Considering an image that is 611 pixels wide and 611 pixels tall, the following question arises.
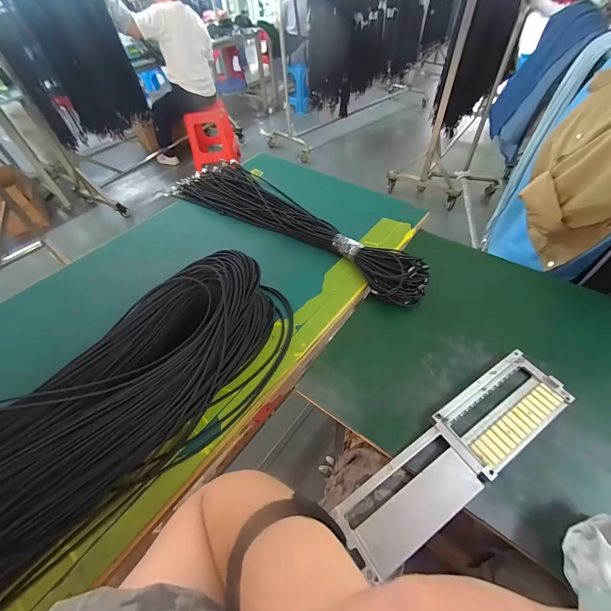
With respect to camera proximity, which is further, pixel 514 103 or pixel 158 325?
pixel 514 103

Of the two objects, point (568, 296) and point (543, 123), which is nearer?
point (568, 296)

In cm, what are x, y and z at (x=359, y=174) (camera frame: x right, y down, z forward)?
(49.3, -118.8, 263.7)

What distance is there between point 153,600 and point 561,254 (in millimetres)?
934

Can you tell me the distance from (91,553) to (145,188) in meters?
2.553

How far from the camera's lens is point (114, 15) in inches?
72.91

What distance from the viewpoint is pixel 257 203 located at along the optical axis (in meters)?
0.751

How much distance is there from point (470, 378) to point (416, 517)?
0.221 metres

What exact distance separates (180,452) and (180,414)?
56mm

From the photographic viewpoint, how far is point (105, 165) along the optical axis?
2.278 meters

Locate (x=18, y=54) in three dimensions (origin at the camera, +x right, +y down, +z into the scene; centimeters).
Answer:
(-163.0, -142.6, 165.5)

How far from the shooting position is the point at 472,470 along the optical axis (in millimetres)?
389

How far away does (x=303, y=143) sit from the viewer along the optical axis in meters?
2.486

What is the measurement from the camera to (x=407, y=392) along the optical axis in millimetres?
494

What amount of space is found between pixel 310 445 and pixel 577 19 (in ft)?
5.726

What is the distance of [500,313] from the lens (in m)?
0.745

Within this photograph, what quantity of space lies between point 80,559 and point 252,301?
1.276ft

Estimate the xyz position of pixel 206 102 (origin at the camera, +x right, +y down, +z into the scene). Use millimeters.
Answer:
(-805, -1642, 2363)

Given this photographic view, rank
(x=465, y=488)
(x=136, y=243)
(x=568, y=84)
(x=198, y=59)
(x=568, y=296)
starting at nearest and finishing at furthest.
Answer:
1. (x=465, y=488)
2. (x=568, y=296)
3. (x=136, y=243)
4. (x=568, y=84)
5. (x=198, y=59)

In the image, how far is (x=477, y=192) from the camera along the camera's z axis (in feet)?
6.715

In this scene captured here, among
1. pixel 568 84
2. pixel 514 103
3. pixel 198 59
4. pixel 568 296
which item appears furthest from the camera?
pixel 198 59

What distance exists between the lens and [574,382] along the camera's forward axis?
1.942 ft

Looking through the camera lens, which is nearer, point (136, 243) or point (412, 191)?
point (136, 243)
